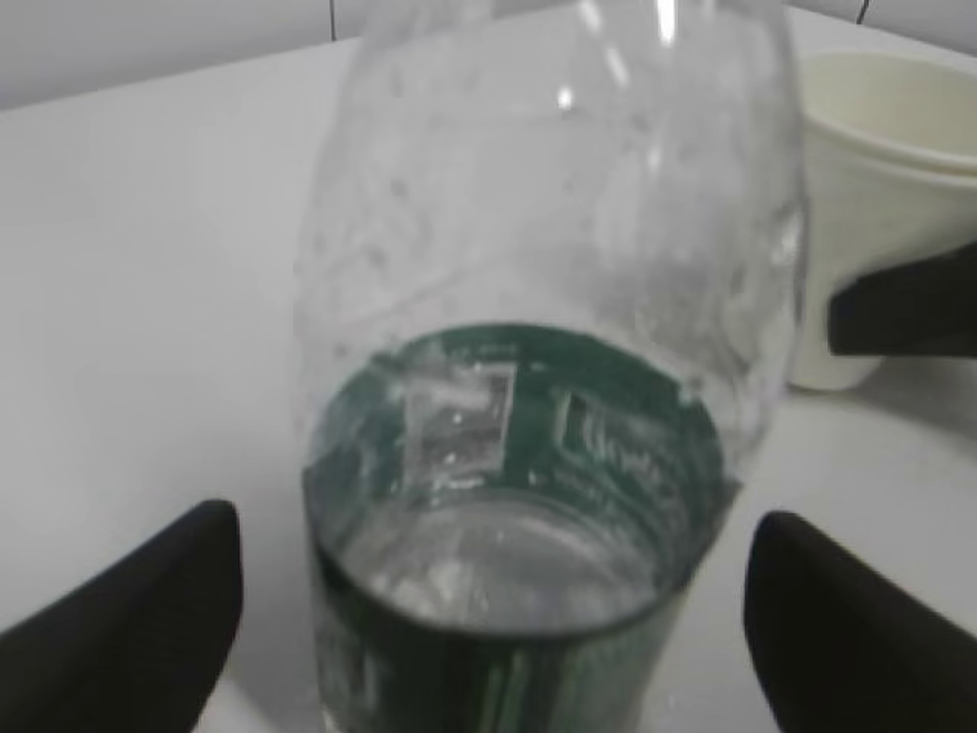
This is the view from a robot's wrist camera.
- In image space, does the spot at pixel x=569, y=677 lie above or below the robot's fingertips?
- In the picture, the spot at pixel x=569, y=677 is below the robot's fingertips.
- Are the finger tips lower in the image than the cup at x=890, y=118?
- Yes.
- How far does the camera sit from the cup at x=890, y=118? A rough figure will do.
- Close to 24 cm.
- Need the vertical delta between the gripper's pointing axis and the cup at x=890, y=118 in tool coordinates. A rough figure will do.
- 5 cm up in the tool frame.
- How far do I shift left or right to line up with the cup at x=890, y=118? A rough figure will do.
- Roughly 13 cm to the right.
